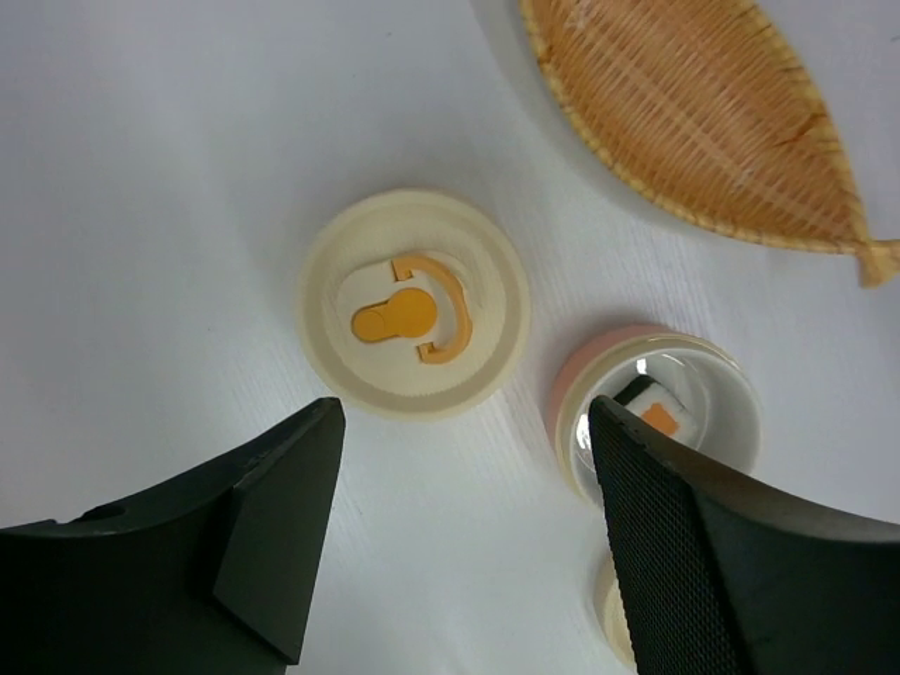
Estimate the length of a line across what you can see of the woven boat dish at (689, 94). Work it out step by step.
Physical span ≈ 10.4 cm
Edge pixels: (632, 187), (806, 72)
Span in pixels = √((806 - 632)² + (187 - 72)²) = 209 px
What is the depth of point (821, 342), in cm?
34.5
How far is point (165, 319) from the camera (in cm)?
32.8
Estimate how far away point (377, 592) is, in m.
0.372
